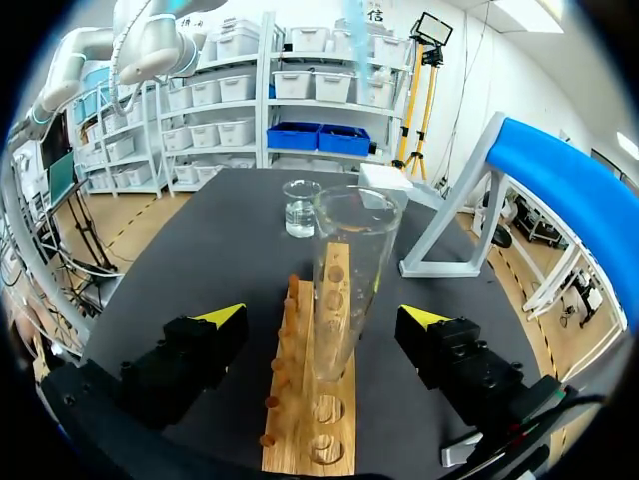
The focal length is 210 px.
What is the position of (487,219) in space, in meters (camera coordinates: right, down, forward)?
(0.254, -0.021, 0.254)

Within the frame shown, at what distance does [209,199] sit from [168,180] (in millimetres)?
2106

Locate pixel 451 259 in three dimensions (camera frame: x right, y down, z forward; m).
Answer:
(0.243, 0.050, 0.345)

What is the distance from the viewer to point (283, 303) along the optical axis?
259 mm

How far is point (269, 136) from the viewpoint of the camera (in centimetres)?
156.0

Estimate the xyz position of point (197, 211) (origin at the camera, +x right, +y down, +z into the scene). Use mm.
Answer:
(-284, -49, 412)

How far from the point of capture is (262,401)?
153mm

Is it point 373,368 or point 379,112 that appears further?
point 379,112

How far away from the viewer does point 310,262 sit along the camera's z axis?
322 mm

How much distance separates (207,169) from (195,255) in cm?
183.4

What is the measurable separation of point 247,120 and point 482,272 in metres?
1.97

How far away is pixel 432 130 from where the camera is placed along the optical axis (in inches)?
75.58

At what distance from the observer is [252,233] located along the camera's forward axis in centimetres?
36.7

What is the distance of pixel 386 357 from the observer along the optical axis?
203 mm

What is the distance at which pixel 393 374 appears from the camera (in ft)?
0.61

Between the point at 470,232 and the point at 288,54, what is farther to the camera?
the point at 470,232

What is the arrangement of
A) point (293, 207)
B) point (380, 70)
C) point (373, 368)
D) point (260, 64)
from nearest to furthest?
point (373, 368) < point (293, 207) < point (380, 70) < point (260, 64)

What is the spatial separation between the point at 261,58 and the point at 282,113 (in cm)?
77.3

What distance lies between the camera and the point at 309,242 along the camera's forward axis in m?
0.36

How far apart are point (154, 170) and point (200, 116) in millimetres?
822

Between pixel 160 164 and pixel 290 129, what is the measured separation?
166.5 cm

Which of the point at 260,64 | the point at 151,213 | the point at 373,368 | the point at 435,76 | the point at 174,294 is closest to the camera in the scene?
the point at 373,368

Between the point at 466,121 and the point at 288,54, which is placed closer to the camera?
the point at 288,54
